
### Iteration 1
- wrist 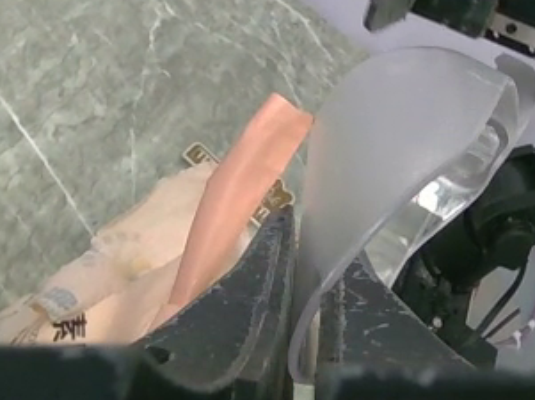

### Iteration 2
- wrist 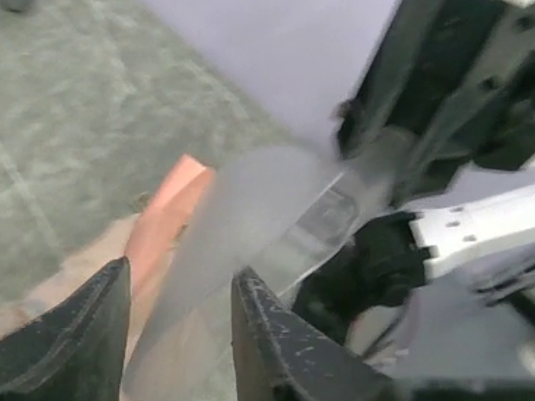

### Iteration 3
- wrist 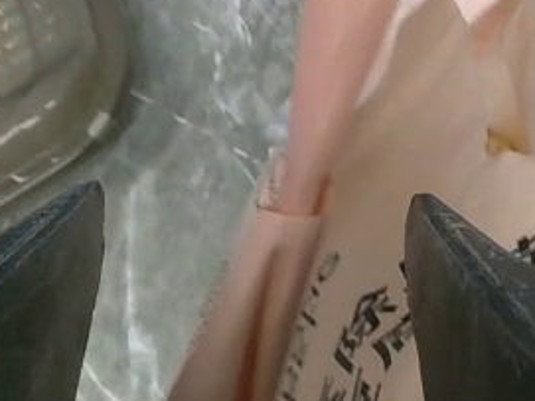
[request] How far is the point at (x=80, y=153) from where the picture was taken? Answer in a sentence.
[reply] The point at (x=80, y=153) is at a depth of 14 inches.
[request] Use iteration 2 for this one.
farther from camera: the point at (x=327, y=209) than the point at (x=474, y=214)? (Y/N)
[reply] N
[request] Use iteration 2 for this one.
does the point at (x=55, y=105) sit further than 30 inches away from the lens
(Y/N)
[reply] N
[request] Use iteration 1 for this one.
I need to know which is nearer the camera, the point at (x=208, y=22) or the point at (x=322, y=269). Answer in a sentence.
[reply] Of the point at (x=208, y=22) and the point at (x=322, y=269), the lower depth value goes to the point at (x=322, y=269).
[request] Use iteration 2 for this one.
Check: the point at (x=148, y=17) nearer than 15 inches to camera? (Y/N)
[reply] N
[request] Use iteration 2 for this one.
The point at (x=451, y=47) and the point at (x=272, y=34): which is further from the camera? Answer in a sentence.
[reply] Between the point at (x=451, y=47) and the point at (x=272, y=34), the one lying at greater depth is the point at (x=272, y=34).
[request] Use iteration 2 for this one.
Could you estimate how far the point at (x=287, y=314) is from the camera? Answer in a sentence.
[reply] The distance between the camera and the point at (x=287, y=314) comes out to 4 inches.
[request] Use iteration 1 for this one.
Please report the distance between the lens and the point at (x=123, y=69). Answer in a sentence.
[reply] The point at (x=123, y=69) has a depth from the camera of 25 inches.
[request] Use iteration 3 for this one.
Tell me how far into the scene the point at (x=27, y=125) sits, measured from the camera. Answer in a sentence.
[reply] The range from the camera to the point at (x=27, y=125) is 14 inches.
